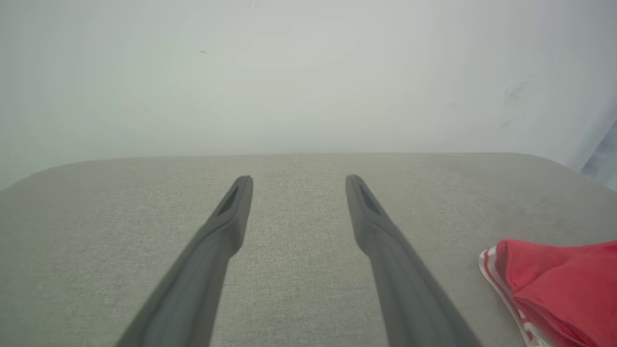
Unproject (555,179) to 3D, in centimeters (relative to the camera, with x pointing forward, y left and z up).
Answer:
(41.5, -45.7, -2.9)

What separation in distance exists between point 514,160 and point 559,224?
20.7 cm

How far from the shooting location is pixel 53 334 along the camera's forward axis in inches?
6.38

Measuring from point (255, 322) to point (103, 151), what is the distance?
2.021ft

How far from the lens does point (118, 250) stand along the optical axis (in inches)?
9.11

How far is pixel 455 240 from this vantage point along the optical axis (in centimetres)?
27.0

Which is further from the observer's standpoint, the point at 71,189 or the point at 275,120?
the point at 275,120

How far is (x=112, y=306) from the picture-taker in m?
0.18

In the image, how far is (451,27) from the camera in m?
0.54

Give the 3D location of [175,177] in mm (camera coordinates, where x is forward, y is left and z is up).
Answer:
(360, 202, -20)

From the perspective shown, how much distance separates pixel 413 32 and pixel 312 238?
1.739 feet

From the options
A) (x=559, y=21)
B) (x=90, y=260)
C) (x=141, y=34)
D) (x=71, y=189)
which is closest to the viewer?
(x=90, y=260)

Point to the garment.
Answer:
(564, 284)

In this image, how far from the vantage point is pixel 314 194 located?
0.33 m

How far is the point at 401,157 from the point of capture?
0.46m

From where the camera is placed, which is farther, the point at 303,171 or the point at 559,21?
the point at 559,21

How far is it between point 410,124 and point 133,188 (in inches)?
24.94

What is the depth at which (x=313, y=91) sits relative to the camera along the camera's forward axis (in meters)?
0.57
